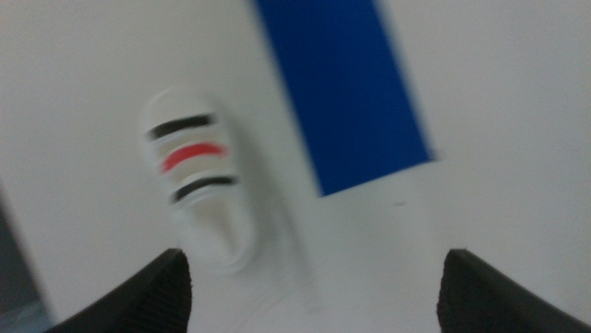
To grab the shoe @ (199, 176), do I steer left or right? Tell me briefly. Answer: The lateral correction needed for the shoe @ (199, 176) is to the left.
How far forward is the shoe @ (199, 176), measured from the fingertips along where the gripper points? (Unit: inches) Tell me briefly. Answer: Along the gripper's pointing direction, the shoe @ (199, 176) lies ahead of the fingertips by 4.8in.
